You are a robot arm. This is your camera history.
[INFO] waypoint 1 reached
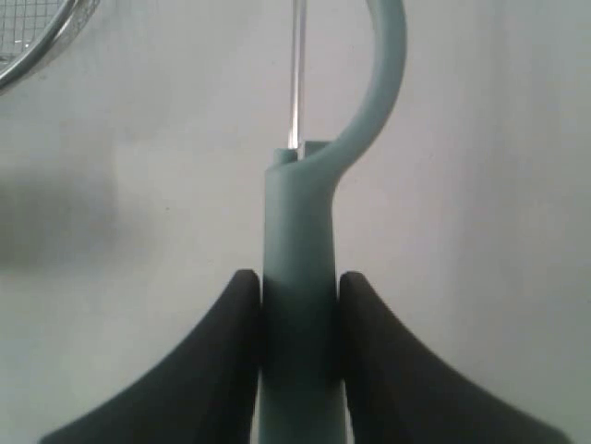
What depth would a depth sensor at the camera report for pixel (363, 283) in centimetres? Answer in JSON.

{"estimate_cm": 10.9}

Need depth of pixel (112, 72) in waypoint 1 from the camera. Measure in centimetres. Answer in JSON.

{"estimate_cm": 24.7}

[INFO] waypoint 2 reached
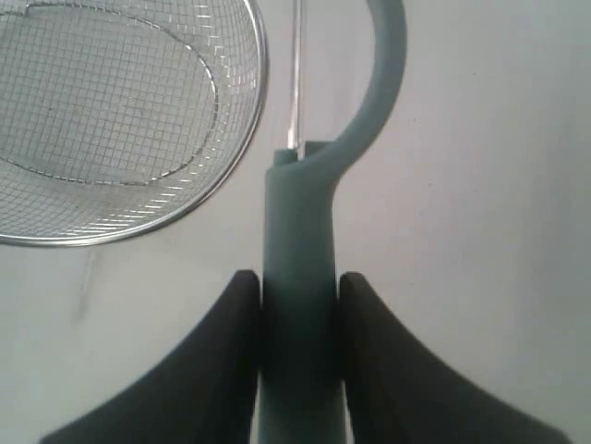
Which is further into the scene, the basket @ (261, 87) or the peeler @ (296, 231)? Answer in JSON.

{"estimate": "basket"}

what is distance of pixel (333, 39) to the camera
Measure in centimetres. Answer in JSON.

{"estimate_cm": 31.9}

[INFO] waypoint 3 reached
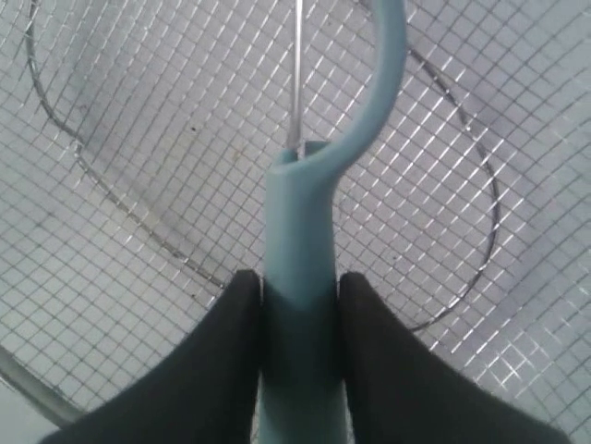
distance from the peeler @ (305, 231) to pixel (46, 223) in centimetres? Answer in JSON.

{"estimate_cm": 16.0}

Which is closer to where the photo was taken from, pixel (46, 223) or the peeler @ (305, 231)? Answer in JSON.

{"estimate": "peeler @ (305, 231)"}

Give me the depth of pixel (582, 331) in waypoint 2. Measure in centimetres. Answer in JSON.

{"estimate_cm": 26.7}

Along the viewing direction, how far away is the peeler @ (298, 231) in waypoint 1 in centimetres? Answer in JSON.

{"estimate_cm": 10.9}

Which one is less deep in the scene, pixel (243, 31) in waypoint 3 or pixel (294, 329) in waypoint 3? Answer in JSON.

{"estimate": "pixel (294, 329) in waypoint 3"}

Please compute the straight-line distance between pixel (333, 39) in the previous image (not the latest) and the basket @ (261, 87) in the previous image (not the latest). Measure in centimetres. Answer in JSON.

{"estimate_cm": 9.2}

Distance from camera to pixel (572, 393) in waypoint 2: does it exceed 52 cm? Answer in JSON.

{"estimate": false}

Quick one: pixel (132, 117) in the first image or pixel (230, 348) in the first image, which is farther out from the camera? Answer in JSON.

{"estimate": "pixel (132, 117) in the first image"}

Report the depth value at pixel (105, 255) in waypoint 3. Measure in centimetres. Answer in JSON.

{"estimate_cm": 20.9}

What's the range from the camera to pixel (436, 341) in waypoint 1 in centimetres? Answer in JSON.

{"estimate_cm": 22.5}

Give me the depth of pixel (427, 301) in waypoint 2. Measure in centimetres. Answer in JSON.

{"estimate_cm": 28.4}

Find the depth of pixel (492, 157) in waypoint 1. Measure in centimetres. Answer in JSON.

{"estimate_cm": 21.9}

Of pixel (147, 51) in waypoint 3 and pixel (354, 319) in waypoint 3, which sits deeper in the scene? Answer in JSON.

{"estimate": "pixel (147, 51) in waypoint 3"}

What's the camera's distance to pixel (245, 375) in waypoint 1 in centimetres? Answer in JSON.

{"estimate_cm": 9.5}

